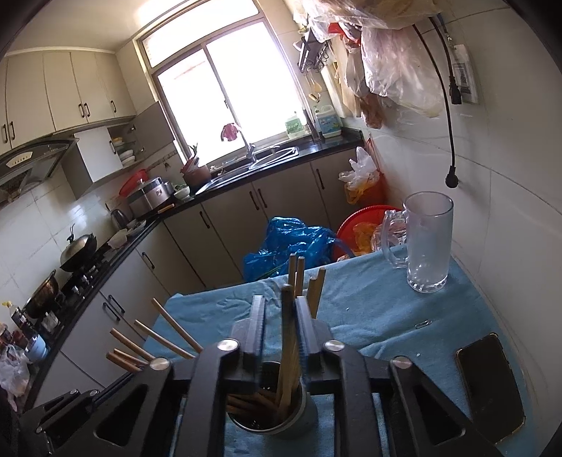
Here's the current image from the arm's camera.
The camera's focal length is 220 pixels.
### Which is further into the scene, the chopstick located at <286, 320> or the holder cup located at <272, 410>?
The holder cup.

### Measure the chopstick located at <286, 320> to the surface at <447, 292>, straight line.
0.326 metres.

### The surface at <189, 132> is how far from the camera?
1.774 metres.

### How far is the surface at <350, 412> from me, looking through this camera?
0.044 metres.

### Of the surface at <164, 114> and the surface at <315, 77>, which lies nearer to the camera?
The surface at <315, 77>.

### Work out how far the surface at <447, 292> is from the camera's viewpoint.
0.286 metres.

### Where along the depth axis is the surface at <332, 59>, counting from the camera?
0.920 metres.

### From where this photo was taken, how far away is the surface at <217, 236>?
1.502 metres.

